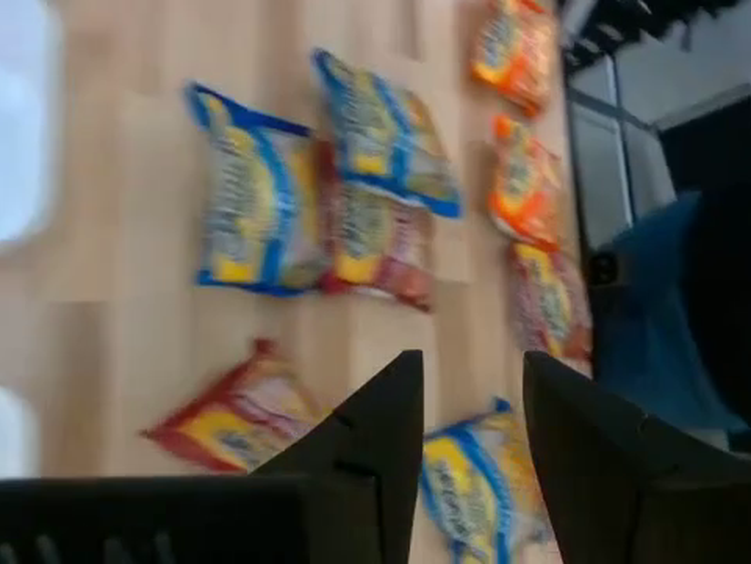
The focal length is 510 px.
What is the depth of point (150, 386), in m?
0.334
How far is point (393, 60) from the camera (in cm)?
49.8
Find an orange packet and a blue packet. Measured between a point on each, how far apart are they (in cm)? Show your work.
Orange packet: at (524, 193), depth ≈ 53.8 cm
Blue packet: at (263, 234), depth ≈ 34.3 cm
Difference in the image plane ≈ 22.3 cm
Depth difference = 53.8 − 34.3 = 19.5 cm
Total distance = √(difference in the image plane² + depth difference²) = √(22.3² + 19.5²) = 29.6 cm
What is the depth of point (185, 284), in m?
0.356
